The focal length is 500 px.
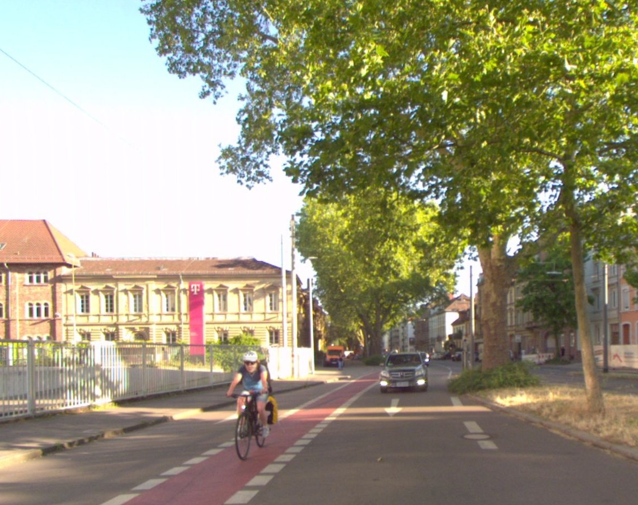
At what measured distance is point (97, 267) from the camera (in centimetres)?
6000

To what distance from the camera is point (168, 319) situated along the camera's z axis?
56667 millimetres

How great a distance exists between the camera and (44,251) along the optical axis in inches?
2347

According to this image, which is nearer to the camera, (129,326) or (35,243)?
(129,326)

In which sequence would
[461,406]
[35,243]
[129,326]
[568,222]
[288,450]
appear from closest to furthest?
[288,450], [568,222], [461,406], [129,326], [35,243]

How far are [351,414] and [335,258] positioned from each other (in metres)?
45.4

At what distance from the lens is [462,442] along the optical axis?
27.5 ft

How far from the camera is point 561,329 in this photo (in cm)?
5896

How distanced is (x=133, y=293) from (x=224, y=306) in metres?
9.62

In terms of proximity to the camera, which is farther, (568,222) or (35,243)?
(35,243)

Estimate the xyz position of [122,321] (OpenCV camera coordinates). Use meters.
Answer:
(-20.34, 7.71, 56.64)

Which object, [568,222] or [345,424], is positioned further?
[345,424]

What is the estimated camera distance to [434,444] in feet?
26.8

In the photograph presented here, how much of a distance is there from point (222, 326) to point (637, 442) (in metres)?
51.8

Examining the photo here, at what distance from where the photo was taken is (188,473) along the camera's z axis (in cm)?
728

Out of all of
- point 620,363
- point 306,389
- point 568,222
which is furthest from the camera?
point 620,363

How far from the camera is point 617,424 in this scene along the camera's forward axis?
8023 millimetres

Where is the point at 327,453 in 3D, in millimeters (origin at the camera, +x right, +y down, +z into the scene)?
(165, 3331, 7998)

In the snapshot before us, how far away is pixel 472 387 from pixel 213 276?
144 feet

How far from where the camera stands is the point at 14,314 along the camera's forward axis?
5747 cm

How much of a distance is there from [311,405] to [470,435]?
7973mm

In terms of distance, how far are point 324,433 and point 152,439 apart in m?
3.71

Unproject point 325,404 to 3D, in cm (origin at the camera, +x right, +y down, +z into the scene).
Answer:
(28, 513, 1663)
